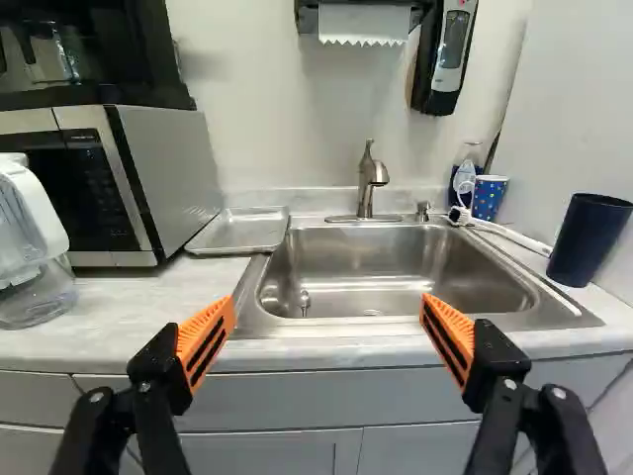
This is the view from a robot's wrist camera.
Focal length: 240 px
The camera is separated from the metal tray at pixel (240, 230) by 71.9 centimetres.
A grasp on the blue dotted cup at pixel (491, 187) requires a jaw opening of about 8.0 centimetres.
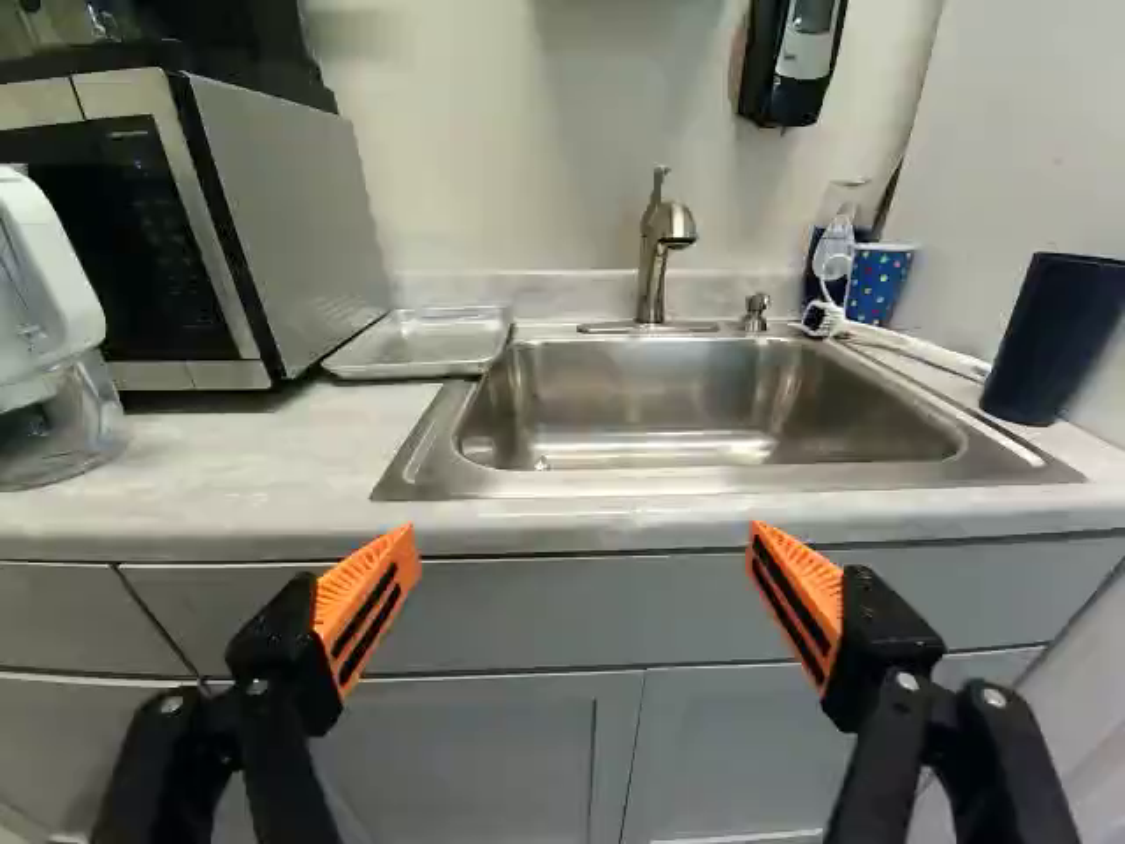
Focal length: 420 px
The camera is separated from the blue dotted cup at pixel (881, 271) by 66.7 centimetres.
